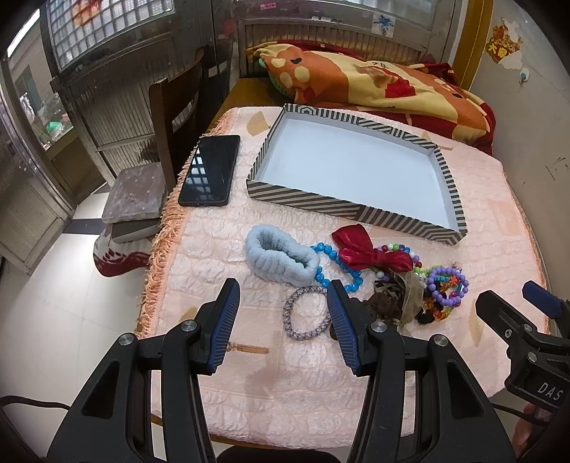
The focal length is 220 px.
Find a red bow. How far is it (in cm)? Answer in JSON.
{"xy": [357, 251], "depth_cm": 24.2}
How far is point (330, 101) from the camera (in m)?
0.407
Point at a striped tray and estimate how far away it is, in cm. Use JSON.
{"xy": [327, 161], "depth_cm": 34.0}
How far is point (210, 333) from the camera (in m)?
0.075
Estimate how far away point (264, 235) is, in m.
0.223
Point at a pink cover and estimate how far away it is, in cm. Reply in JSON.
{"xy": [289, 393], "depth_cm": 17.7}
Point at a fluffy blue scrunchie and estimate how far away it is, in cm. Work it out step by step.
Position in the image: (274, 256)
Edge pixels: (244, 244), (316, 268)
Size in pixels = √((316 − 244)² + (268 − 244)²) = 76 px
Actual size ≈ 7.4 cm
Distance = focal length × actual size ÷ size in pixels = 220 × 7.4 ÷ 76 = 21.4 cm
